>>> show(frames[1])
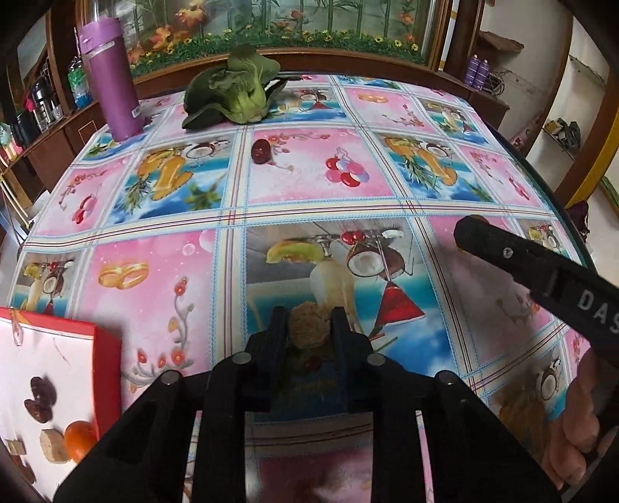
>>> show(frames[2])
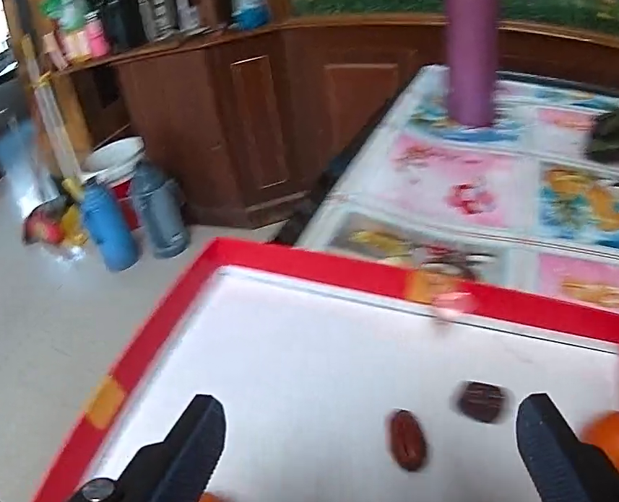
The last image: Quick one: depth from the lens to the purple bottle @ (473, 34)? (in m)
0.401 m
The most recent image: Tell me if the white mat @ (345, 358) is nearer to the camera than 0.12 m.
no
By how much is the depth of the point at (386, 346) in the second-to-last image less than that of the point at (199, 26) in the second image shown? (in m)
1.272 m
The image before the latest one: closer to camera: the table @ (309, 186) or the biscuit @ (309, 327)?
the biscuit
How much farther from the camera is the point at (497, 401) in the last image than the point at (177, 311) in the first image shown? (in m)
0.054 m
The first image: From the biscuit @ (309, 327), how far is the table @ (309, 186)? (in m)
0.124 m
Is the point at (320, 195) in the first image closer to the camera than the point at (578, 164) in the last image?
yes
